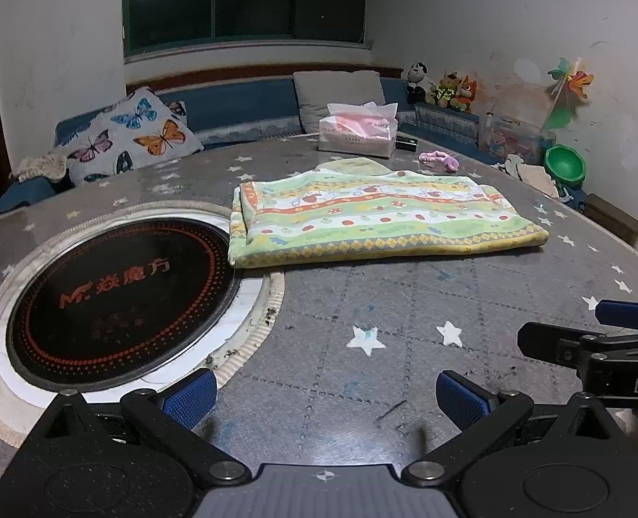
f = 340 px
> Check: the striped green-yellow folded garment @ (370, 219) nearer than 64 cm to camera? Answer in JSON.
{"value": true}
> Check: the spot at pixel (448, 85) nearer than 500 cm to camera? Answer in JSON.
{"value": true}
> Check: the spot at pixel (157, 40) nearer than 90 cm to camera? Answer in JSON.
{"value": false}
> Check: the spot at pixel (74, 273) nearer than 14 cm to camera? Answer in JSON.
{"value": false}
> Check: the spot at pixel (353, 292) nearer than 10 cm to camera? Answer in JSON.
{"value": false}
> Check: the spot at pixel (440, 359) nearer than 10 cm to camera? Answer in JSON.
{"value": false}
